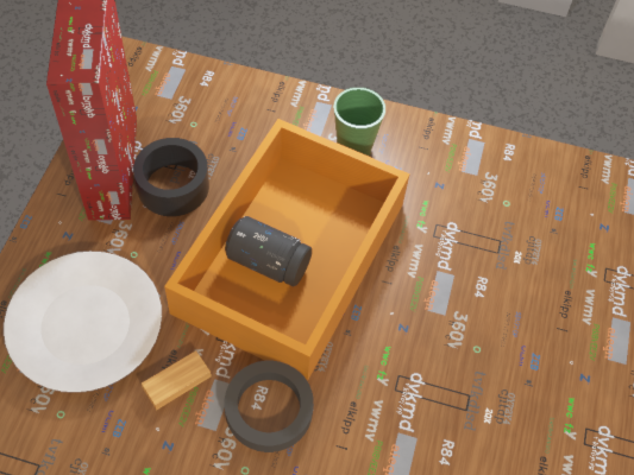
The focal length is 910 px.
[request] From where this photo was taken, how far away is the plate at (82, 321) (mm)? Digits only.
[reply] 1166
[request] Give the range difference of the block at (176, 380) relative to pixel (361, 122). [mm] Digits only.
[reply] -204
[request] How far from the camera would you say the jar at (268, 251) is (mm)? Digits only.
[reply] 1166
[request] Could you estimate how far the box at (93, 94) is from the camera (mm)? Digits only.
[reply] 1025
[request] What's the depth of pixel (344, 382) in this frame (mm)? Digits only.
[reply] 1144
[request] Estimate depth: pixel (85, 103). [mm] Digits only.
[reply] 1038
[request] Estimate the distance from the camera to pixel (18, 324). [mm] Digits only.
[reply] 1148
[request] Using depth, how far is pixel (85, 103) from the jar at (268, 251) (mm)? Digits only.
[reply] 296
